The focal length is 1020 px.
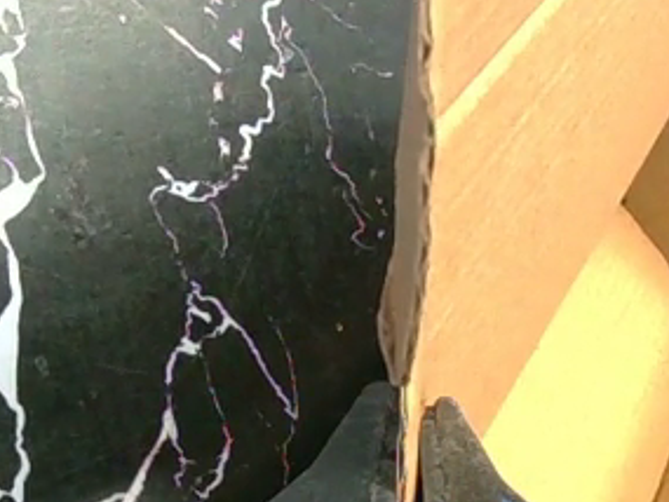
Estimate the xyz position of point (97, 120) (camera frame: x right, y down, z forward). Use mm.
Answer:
(-55, -30, 245)

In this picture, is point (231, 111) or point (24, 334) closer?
point (24, 334)

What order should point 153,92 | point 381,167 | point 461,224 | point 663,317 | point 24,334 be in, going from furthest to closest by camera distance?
point 663,317
point 381,167
point 153,92
point 24,334
point 461,224

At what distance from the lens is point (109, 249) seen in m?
0.241

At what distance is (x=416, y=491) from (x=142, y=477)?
13.2cm

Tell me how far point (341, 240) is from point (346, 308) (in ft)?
0.060

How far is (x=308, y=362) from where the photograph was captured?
259 millimetres

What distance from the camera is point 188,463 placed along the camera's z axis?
0.784ft

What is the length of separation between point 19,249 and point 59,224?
0.011 m

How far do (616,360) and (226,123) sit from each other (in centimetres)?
13.5

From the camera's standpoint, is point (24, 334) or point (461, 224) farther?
point (24, 334)

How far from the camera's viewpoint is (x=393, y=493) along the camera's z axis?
0.339 ft

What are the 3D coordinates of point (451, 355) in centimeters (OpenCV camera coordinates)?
(1.7, 1.5, 14.3)

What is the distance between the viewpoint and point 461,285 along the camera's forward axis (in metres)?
0.138

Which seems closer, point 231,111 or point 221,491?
point 221,491

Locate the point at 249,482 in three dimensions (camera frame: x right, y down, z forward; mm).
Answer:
(-20, 56, 246)

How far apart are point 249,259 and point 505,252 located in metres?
0.116

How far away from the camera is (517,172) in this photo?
5.60 inches

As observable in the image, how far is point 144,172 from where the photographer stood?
24.9 centimetres

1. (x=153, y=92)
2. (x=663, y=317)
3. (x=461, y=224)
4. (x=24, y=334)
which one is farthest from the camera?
(x=663, y=317)

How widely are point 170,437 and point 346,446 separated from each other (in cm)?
12.8

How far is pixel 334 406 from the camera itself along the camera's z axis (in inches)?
10.25

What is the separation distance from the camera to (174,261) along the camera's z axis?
24.8 centimetres
